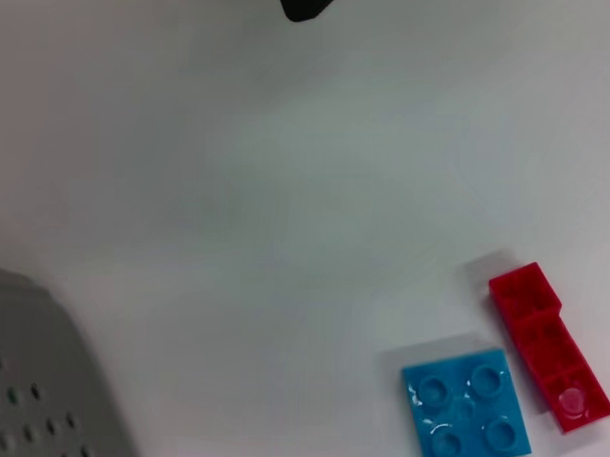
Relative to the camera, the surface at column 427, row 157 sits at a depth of 21 centimetres.
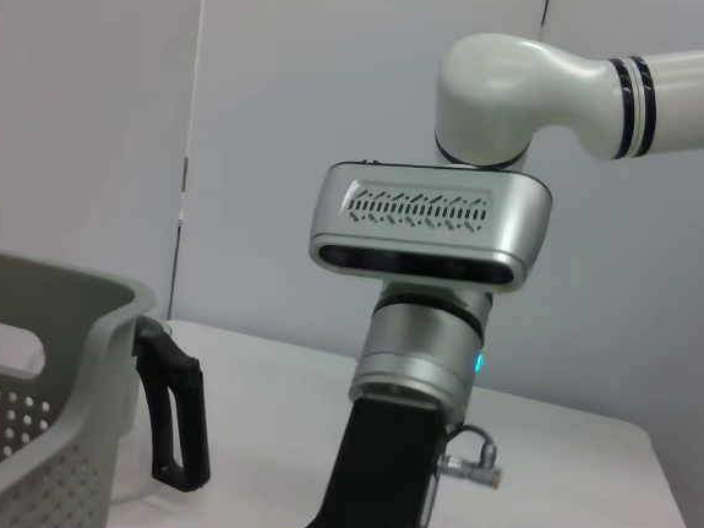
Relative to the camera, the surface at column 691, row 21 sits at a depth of 81 centimetres.
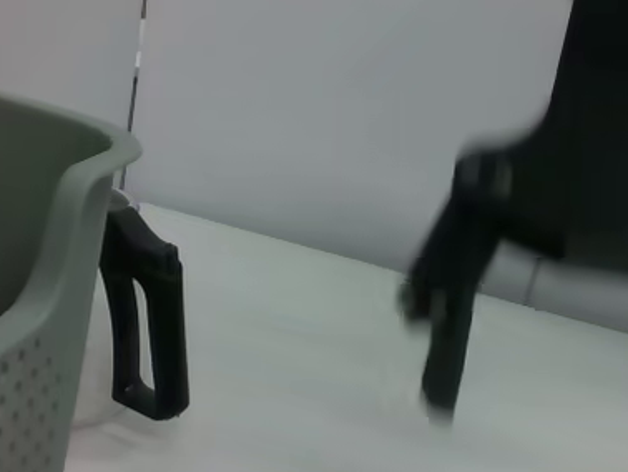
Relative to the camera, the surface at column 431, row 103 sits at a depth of 88 centimetres.
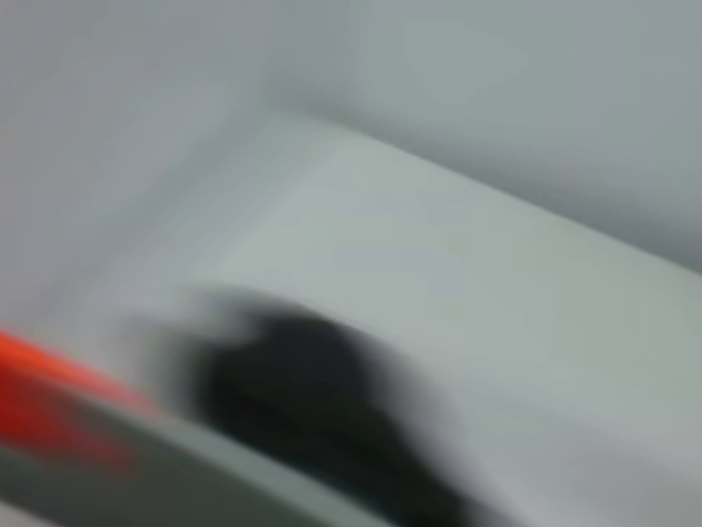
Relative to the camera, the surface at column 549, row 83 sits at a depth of 88 centimetres.
